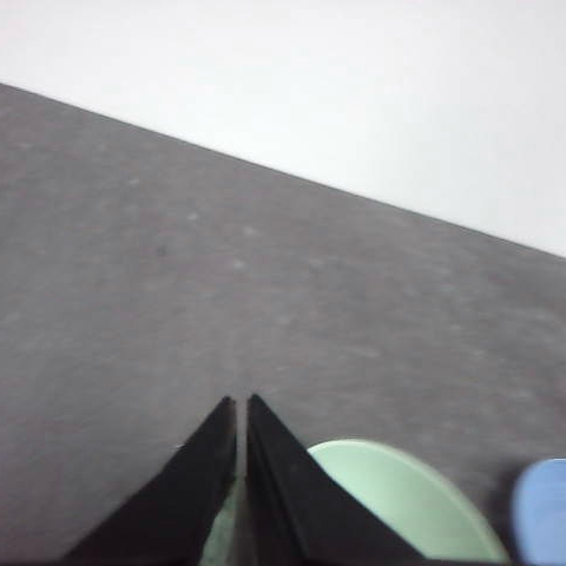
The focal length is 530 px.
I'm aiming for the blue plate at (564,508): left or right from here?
right
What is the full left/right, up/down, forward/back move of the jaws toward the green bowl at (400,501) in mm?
93 to the right / 163 down / 150 forward
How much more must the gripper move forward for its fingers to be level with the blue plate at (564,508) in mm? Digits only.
217
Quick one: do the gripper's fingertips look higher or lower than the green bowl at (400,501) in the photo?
higher
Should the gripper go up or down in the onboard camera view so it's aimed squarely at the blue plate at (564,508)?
down
